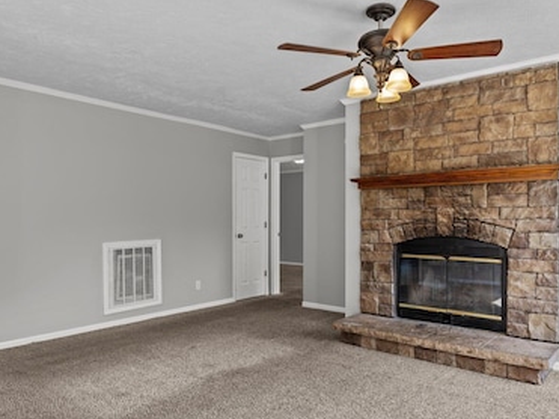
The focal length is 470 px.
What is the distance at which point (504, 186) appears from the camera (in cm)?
385

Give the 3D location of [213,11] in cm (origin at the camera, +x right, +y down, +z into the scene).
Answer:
(-39, -118, 285)

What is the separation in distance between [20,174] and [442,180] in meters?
3.81

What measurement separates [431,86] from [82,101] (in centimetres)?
343

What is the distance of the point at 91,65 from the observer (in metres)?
3.86

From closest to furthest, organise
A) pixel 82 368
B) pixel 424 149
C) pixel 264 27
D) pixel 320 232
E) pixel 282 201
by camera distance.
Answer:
pixel 264 27, pixel 82 368, pixel 424 149, pixel 320 232, pixel 282 201

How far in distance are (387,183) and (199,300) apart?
293 cm

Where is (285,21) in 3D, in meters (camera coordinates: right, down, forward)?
(0.04, -1.17, 2.97)

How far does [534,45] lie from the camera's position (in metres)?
3.40

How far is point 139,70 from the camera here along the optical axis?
3.96 meters

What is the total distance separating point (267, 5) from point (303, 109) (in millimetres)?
2516

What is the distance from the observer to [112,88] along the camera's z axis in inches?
177

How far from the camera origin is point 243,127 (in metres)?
6.28

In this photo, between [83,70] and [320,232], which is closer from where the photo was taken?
[83,70]

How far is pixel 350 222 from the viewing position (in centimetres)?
487

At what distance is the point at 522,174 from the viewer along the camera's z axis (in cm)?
366

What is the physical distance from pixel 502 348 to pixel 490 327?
511 mm

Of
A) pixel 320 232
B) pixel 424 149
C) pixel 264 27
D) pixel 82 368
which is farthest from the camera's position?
pixel 320 232

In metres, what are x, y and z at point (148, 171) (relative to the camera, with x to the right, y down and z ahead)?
(-1.50, -0.44, 5.44)

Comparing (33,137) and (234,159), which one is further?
(234,159)

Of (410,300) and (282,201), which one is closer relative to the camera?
(410,300)

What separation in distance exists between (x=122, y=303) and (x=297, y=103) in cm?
289

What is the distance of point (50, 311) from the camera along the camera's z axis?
455 cm
